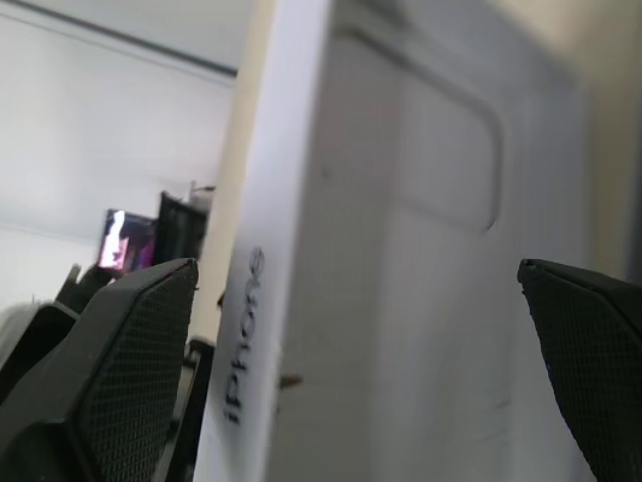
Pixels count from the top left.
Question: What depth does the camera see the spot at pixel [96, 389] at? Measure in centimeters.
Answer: Roughly 5.8 centimeters

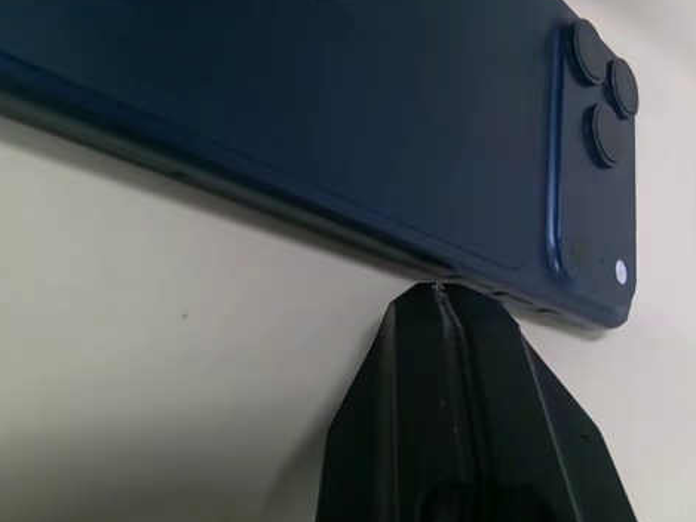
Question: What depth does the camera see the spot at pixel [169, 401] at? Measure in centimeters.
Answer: Roughly 7.6 centimeters

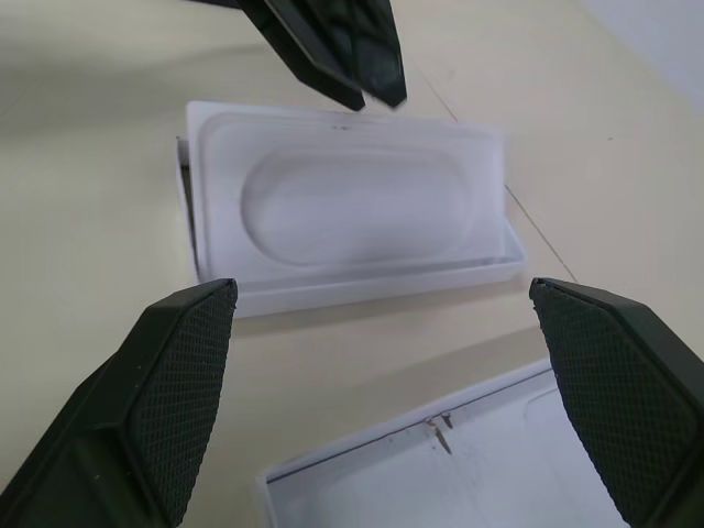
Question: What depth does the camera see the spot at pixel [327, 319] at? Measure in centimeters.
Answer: Roughly 19.9 centimeters

